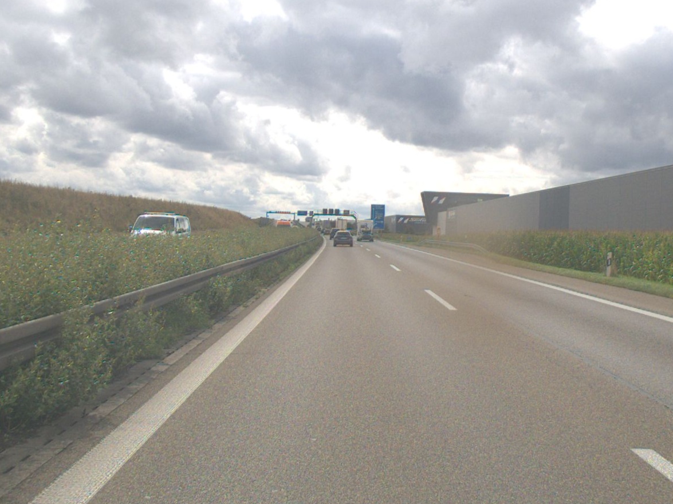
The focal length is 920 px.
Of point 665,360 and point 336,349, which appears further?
point 336,349

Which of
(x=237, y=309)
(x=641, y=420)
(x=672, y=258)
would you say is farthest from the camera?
(x=672, y=258)

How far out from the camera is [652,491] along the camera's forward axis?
5672mm

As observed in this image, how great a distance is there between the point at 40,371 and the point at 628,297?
60.9ft

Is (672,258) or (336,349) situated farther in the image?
(672,258)

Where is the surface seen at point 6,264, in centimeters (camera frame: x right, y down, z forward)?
(-254, 9, 721)

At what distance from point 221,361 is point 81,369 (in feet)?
11.7

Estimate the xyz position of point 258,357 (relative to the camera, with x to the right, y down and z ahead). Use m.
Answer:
(-0.94, 1.23, 11.37)

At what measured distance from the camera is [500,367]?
10.5m

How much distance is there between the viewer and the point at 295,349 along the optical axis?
39.3ft

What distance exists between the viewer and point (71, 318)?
7812mm

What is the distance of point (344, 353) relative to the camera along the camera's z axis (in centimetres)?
1190

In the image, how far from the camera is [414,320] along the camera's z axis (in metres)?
16.2

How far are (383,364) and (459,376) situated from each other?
3.69ft

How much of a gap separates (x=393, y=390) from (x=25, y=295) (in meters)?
3.53

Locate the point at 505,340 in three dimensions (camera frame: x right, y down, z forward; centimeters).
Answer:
(243, 122, 1326)

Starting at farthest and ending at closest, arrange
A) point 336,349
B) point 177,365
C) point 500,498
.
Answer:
point 336,349
point 177,365
point 500,498

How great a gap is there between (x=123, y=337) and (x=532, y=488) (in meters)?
5.11

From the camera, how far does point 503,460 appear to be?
6.26m

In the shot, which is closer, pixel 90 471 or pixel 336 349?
pixel 90 471

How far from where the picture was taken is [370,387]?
30.5ft

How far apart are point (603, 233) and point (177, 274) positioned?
4020 centimetres

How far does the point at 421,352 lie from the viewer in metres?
11.9
